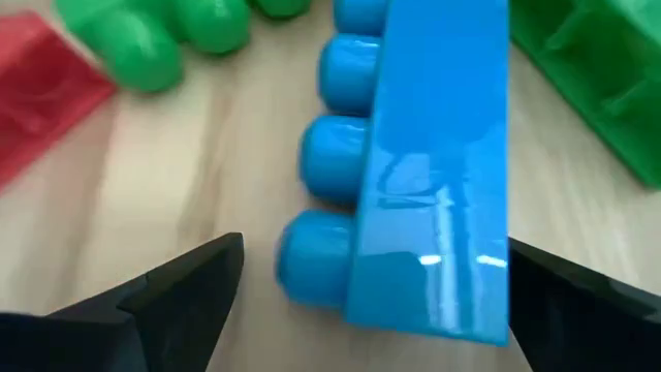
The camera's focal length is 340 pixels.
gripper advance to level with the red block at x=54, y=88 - 0.037 metres
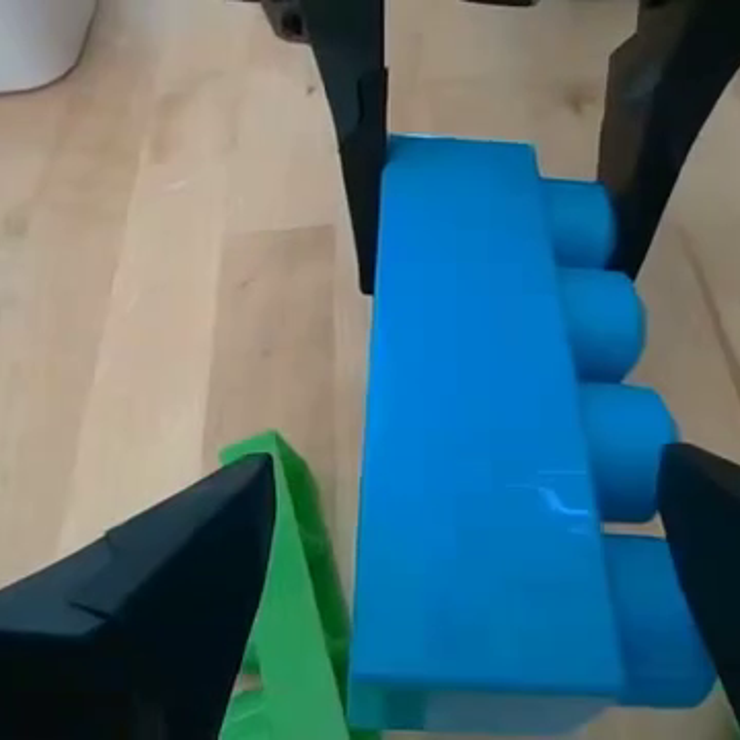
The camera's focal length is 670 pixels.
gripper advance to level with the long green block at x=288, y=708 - 0.026 metres
